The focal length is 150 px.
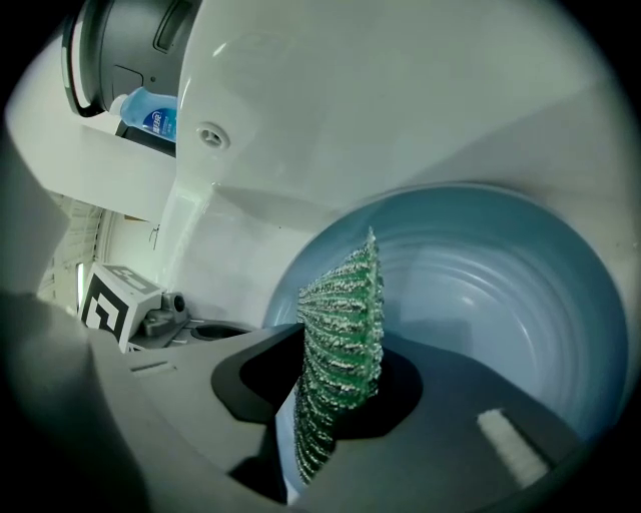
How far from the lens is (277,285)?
171 mm

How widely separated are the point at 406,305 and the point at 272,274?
0.475 ft

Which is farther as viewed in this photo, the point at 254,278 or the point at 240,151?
the point at 254,278

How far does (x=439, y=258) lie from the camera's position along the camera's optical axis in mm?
76

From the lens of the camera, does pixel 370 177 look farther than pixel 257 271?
No

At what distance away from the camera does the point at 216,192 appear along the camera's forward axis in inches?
6.22

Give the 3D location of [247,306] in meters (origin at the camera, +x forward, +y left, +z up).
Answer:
(0.189, 0.101, -0.075)

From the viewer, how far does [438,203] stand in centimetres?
6.6

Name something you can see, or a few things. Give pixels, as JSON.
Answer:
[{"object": "blue bottle", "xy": [150, 116]}, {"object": "green scrubber", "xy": [345, 322]}]

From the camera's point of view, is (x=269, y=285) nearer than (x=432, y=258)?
No

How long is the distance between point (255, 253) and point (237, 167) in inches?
4.38

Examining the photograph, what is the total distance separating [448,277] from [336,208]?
0.310ft

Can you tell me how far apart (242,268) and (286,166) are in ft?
0.470

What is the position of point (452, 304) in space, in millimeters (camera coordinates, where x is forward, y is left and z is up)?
(69, -75, -31)

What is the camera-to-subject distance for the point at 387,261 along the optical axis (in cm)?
9.8

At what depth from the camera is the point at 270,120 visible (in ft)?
0.199

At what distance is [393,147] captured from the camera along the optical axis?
2.21 inches

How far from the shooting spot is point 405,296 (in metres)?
0.088
